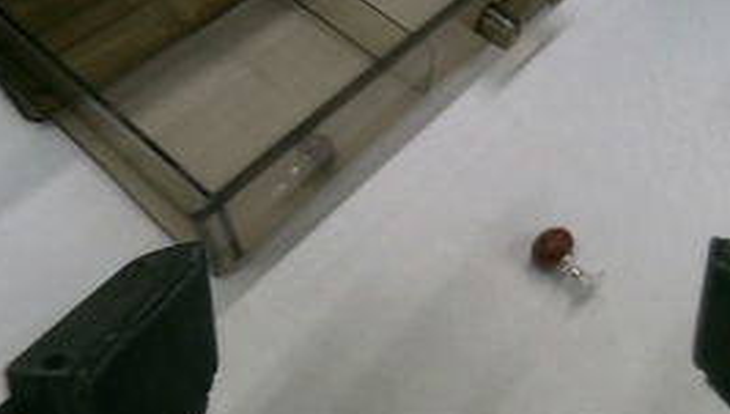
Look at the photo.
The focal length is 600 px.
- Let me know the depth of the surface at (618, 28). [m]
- 0.192 meters
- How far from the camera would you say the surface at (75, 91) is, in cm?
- 13.9 centimeters
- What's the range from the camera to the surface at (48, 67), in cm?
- 14.8 centimeters
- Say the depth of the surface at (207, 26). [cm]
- 18.6 centimeters
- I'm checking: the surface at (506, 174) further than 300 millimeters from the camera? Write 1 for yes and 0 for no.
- 0
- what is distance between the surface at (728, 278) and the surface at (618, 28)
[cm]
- 13.4 centimeters
